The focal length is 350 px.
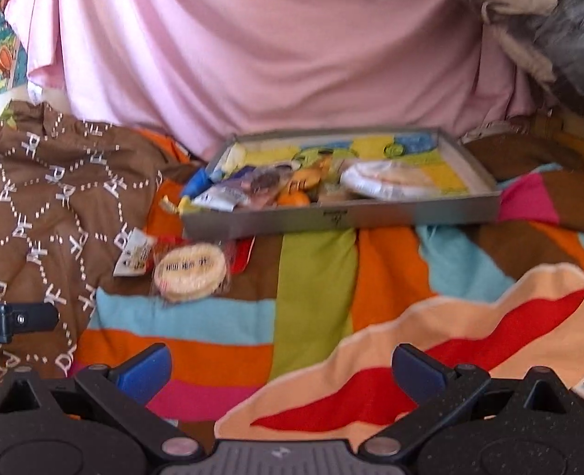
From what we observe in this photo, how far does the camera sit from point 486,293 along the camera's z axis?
10.57 inches

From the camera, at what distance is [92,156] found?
40.3cm

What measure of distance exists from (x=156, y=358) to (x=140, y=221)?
34.5 centimetres

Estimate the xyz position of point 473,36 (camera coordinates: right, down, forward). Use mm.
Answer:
(333, -375, 493)

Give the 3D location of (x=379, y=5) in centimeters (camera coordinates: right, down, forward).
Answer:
(15.2, -40.2, 48.4)

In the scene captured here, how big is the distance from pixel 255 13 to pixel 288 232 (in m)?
0.400

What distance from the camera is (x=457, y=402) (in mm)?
67

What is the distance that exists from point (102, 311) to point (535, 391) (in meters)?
0.350

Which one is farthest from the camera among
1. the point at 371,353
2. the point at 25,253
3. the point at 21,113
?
the point at 21,113

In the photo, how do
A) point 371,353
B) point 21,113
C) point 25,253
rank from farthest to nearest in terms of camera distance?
point 21,113 > point 25,253 > point 371,353

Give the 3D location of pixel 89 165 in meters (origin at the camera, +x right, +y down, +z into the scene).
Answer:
(-0.274, -0.103, 0.406)

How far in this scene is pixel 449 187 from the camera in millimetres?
397

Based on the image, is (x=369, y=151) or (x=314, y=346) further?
(x=369, y=151)

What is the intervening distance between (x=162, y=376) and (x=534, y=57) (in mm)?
549

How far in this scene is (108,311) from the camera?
304 mm

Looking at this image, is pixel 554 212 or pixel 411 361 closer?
pixel 411 361

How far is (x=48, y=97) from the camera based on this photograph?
58.0 cm

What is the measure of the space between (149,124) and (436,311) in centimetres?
52.8

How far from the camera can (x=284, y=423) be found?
22.2 centimetres

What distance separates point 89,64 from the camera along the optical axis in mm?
506

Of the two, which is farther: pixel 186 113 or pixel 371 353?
pixel 186 113

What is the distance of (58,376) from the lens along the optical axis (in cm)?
22.6

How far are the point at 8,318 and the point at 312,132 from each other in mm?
499
